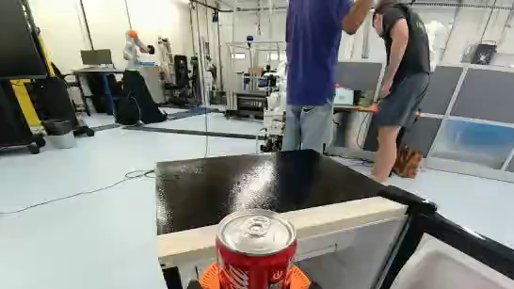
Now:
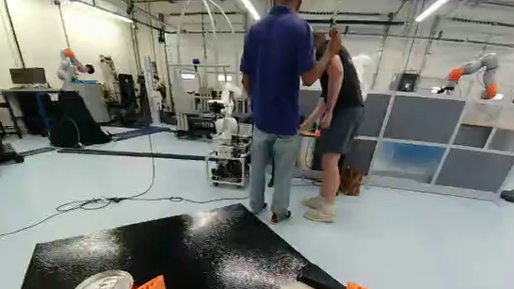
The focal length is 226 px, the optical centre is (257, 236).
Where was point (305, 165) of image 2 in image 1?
[356, 144]
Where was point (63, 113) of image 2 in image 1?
[126, 92]
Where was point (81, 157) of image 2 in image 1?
[142, 133]
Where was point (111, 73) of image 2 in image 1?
[167, 55]
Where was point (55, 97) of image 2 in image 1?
[119, 77]
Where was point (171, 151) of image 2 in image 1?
[222, 129]
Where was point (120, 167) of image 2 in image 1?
[175, 142]
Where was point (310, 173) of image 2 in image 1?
[360, 153]
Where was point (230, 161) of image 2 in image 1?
[279, 137]
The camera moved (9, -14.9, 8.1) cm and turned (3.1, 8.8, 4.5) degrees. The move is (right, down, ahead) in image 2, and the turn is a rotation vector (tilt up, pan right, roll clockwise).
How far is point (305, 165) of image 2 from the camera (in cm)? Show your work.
Same point in image 1: (356, 144)
Lens distortion: small
Without the rotation = (356, 144) rotated by (-3.1, -8.8, -4.5) degrees = (309, 157)
Parallax in y = 157 - 165 = -8 px, too small to triangulate
Depth by eye: about 347.0 cm
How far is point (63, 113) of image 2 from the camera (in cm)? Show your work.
Same point in image 1: (126, 92)
Lens distortion: small
Without the rotation = (126, 92) rotated by (-3.1, -8.8, -4.5) degrees = (68, 106)
Parallax in y = 106 - 113 = -7 px, too small to triangulate
Depth by eye: about 406.5 cm
